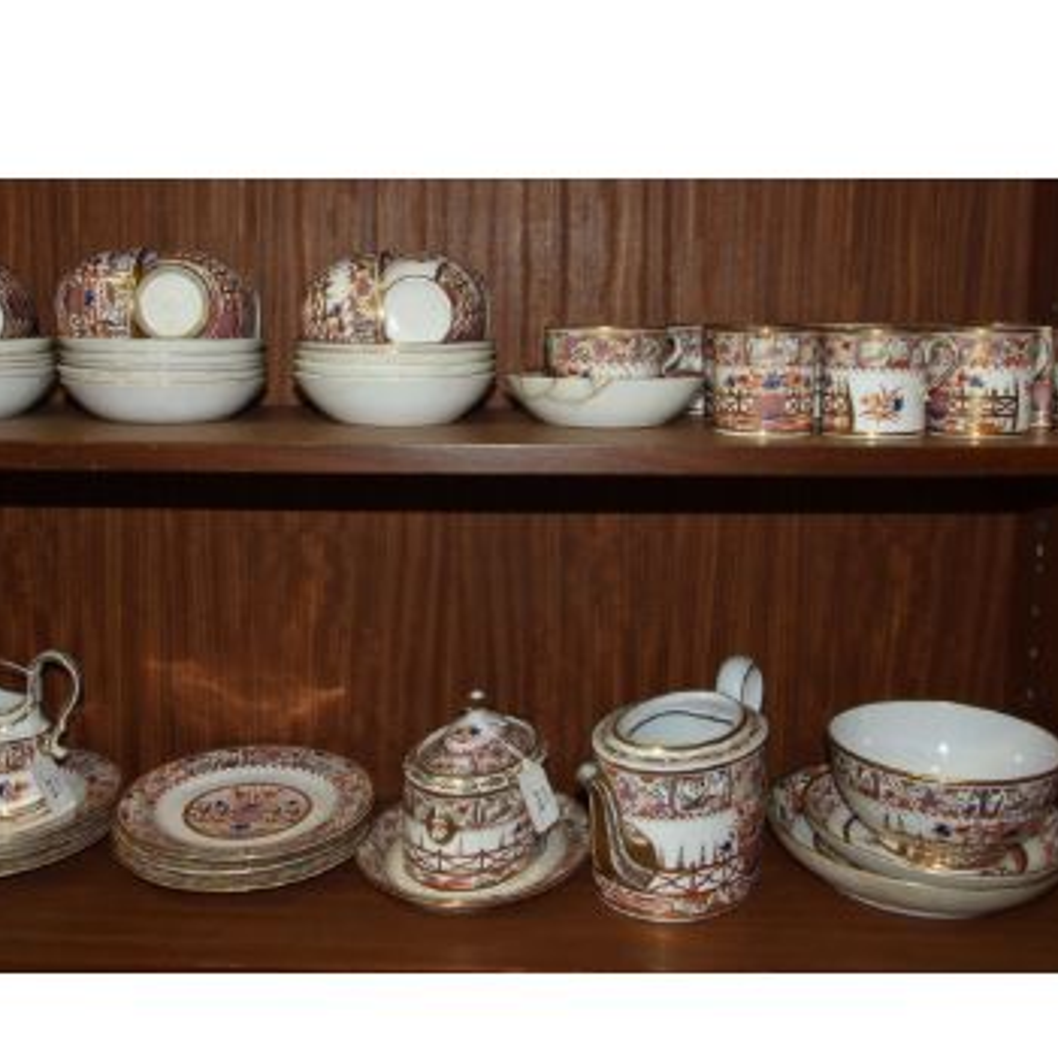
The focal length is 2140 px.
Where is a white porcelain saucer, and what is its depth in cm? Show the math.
Location: (884, 884)
Endpoints: (769, 823), (1041, 896)
Size in pixels = √((1041 - 769)² + (896 - 823)²) = 282 px
Physical size ≈ 19.6 cm
Distance from the camera = focal length · physical size / size in pixels = 2140 · 19.6 / 282 = 148.7 cm
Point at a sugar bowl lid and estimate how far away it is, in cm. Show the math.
Location: (473, 751)
Endpoints: (406, 772), (536, 733)
Size in pixels = √((536 - 406)² + (772 - 733)²) = 136 px
Physical size ≈ 9.5 cm
Distance from the camera = focal length · physical size / size in pixels = 2140 · 9.5 / 136 = 149.5 cm
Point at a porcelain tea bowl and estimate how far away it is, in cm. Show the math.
Location: (944, 778)
Endpoints: (832, 757), (1056, 796)
Size in pixels = √((1056 - 832)² + (796 - 757)²) = 227 px
Physical size ≈ 15.7 cm
Distance from the camera = focal length · physical size / size in pixels = 2140 · 15.7 / 227 = 148.0 cm
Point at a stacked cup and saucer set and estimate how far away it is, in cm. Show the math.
Location: (394, 340)
Endpoints: (297, 346), (488, 337)
Size in pixels = √((488 - 297)² + (346 - 337)²) = 191 px
Physical size ≈ 12.8 cm
Distance from the camera = focal length · physical size / size in pixels = 2140 · 12.8 / 191 = 143.4 cm
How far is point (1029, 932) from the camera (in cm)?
148.2
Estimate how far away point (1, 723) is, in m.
1.570
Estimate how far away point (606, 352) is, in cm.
143.0
